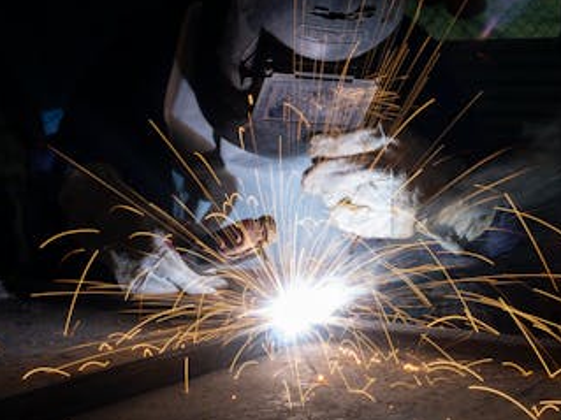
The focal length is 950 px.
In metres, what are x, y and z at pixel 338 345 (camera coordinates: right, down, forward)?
(0.12, 0.28, 1.98)

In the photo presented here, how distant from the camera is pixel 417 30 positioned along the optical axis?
9.44 feet

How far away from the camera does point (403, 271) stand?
236 cm

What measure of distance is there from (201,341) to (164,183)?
3.66ft

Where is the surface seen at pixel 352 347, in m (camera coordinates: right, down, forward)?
(0.15, 0.28, 1.96)

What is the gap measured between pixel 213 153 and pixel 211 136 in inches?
3.6

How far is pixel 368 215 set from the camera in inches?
97.5

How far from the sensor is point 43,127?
136 inches

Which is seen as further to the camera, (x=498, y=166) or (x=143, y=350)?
(x=498, y=166)

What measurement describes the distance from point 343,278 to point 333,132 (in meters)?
0.41

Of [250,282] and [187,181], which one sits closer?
[250,282]

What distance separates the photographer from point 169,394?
1672 millimetres

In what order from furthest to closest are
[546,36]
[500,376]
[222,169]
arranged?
[546,36] > [222,169] > [500,376]

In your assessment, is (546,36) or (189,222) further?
(546,36)

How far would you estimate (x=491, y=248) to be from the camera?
8.06 ft

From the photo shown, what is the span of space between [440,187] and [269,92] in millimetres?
558

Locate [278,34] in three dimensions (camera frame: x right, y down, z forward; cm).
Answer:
(0, -44, 240)

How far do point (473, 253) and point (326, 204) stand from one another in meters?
0.59

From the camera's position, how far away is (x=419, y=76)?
9.29 feet

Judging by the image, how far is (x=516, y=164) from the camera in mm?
2717

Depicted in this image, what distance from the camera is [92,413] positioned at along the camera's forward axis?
1.58 metres

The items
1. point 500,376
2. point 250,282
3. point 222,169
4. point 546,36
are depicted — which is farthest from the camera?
point 546,36

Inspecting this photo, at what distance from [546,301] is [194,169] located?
4.49ft
